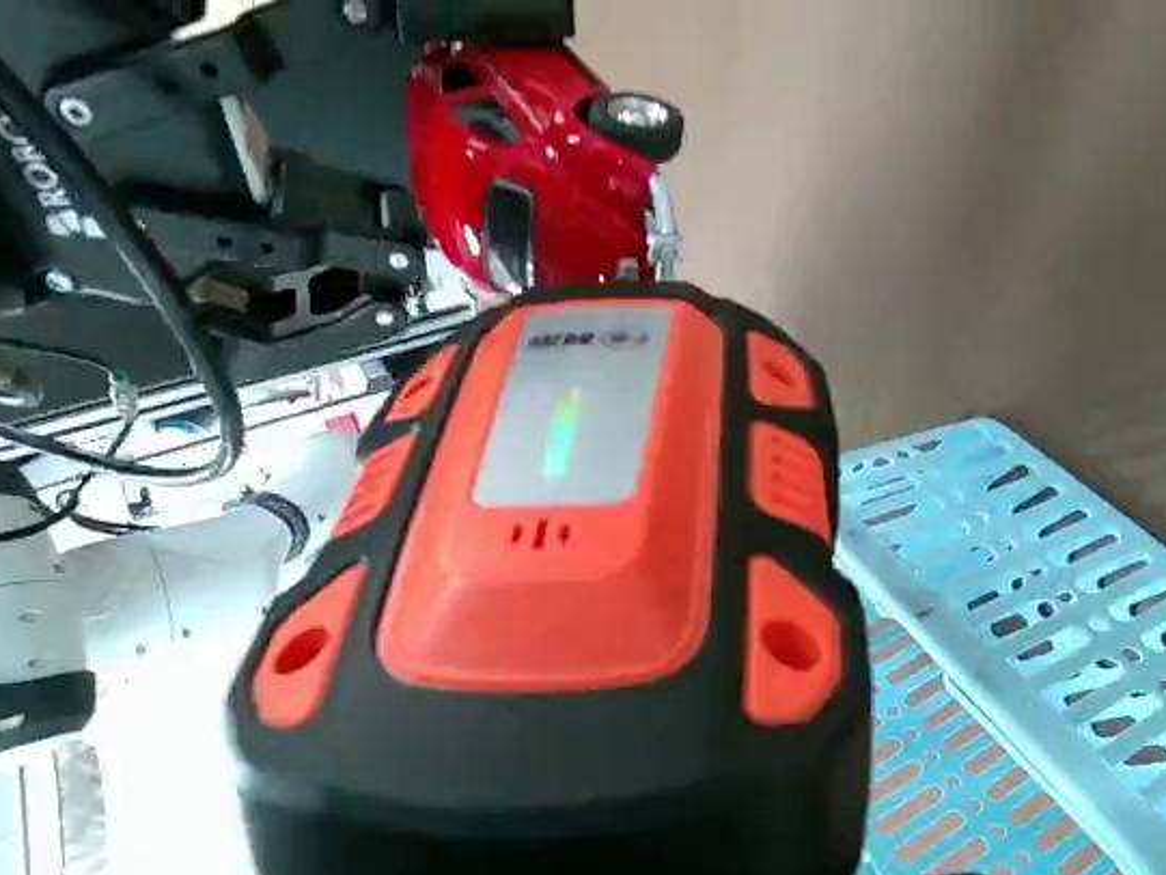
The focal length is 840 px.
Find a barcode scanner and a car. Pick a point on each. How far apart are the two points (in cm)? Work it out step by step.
Barcode scanner: pixel (574, 626), depth ≈ 7.7 cm
Car: pixel (531, 186), depth ≈ 14.7 cm
Difference across the image ≈ 7.1 cm
Depth difference = 14.7 - 7.7 = 7.0 cm
Total distance = √(difference across the image² + depth difference²) = √(7.1² + 7.0²) = 10.0 cm
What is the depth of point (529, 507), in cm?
8.7
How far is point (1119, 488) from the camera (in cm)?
44.2
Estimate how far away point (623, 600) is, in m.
0.079
